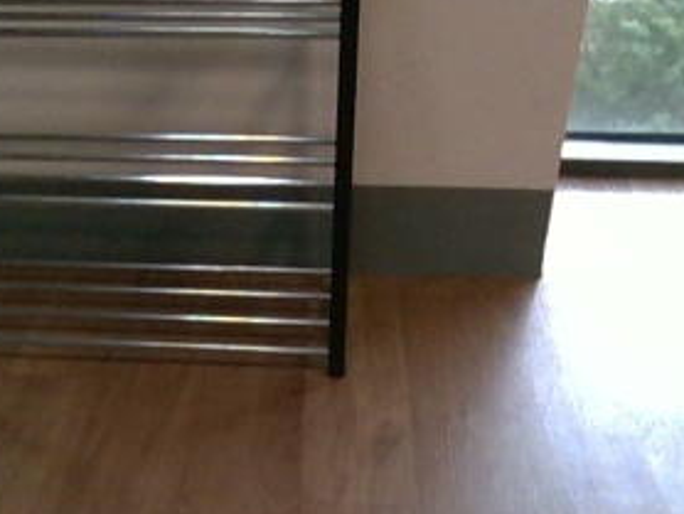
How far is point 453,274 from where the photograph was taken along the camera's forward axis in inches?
51.08

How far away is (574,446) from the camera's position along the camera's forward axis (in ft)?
3.139

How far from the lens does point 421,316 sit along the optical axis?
118.4 centimetres

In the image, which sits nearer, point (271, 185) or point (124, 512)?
point (124, 512)

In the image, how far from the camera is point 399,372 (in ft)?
3.489

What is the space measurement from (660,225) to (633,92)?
0.301m

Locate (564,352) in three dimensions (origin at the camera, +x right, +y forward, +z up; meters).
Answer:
(0.247, 1.120, -0.109)

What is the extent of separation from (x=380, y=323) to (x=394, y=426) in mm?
216

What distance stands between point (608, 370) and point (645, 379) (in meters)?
0.039

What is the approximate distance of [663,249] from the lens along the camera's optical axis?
4.537 feet

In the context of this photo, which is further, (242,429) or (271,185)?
(271,185)

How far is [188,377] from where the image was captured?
103.4cm

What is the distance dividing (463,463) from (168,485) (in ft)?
0.910

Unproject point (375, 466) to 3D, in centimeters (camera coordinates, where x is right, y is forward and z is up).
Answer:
(3.1, 91.3, -19.7)

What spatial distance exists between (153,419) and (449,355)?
0.344m

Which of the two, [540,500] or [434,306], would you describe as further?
[434,306]

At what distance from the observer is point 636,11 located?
1.617m

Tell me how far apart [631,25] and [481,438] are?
35.70 inches

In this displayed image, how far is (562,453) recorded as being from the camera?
0.947m

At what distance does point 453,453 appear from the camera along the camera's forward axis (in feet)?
3.076

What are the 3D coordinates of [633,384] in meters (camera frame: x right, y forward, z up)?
(0.307, 1.067, -0.138)
